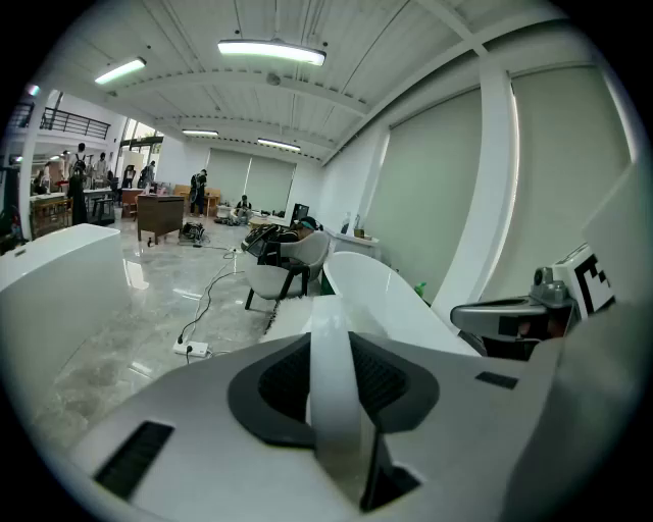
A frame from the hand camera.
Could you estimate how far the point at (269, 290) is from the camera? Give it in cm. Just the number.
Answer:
84
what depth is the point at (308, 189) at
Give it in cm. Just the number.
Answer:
485
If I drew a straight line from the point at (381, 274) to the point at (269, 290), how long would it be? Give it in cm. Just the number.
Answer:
87
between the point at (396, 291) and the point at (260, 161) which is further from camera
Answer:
point at (260, 161)
